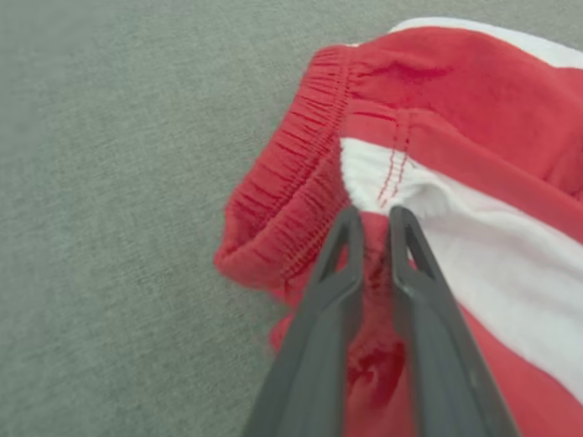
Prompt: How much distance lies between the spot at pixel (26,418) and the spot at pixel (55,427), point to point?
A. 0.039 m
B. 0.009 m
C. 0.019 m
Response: B.

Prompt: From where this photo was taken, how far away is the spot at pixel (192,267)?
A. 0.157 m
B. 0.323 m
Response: A.

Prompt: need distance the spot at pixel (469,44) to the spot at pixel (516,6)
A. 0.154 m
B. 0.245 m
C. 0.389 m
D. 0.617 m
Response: A.

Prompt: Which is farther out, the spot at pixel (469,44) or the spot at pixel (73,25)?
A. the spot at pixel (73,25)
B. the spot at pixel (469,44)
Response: A.

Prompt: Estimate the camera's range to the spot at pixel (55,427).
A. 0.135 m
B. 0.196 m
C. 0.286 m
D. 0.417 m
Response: A.

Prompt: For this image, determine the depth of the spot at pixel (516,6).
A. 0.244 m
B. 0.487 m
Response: A.

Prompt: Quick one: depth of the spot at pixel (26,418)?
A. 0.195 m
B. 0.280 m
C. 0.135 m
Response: C.

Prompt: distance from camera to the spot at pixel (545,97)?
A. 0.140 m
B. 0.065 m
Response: A.

